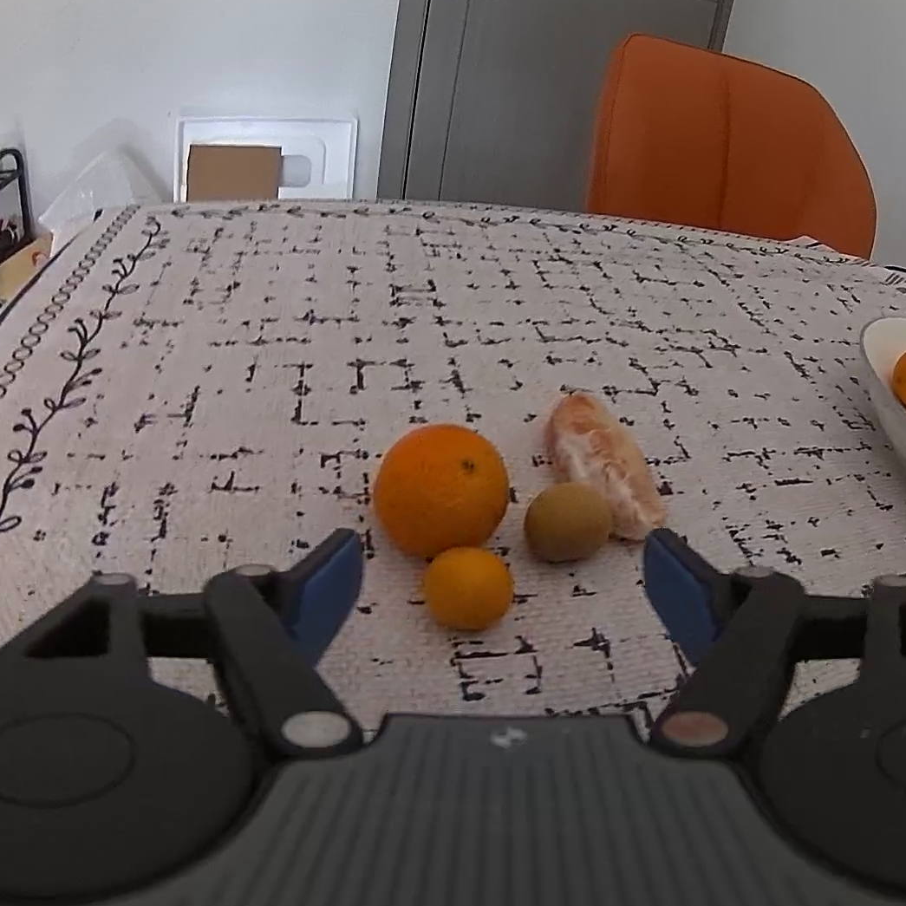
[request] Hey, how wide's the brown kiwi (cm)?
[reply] Roughly 2.8 cm.
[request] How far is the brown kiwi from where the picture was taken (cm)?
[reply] Roughly 19.8 cm.
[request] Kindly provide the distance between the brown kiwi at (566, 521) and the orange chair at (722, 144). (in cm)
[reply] Roughly 74.0 cm.
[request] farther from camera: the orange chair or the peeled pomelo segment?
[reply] The orange chair.
